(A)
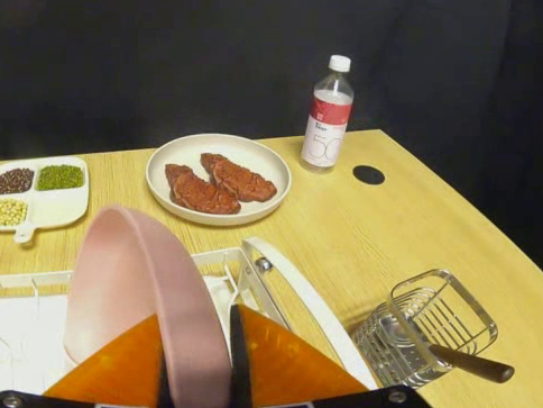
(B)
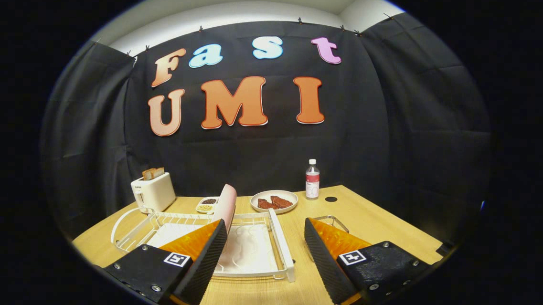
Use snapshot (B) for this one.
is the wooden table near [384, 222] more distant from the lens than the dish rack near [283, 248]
Yes.
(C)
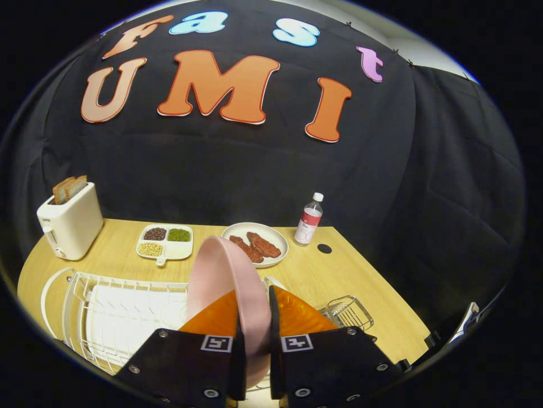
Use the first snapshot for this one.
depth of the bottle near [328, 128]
Roughly 51.6 cm.
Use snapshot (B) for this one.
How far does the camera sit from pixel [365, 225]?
Roughly 36.0 cm.
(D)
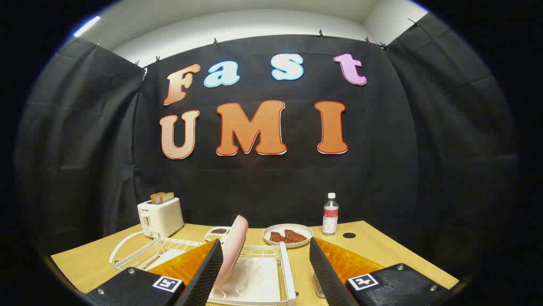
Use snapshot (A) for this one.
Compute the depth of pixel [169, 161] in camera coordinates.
Roughly 52.1 cm.
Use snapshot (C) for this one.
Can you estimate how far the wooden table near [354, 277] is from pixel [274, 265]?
Roughly 24.3 cm.
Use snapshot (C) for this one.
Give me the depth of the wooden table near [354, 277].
Roughly 46.5 cm.
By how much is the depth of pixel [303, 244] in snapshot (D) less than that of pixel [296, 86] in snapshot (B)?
25.4 cm.
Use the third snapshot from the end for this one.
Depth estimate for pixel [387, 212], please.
Roughly 40.1 cm.
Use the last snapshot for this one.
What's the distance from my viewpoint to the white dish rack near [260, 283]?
Roughly 29.3 cm.
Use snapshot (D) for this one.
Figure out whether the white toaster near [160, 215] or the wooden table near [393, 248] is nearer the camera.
The wooden table.
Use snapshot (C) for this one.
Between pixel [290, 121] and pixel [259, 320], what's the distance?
Roughly 62.9 cm.
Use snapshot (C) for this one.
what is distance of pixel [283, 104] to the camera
Roughly 53.3 cm.
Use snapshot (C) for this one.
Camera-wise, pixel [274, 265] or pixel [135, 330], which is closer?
Pixel [135, 330].
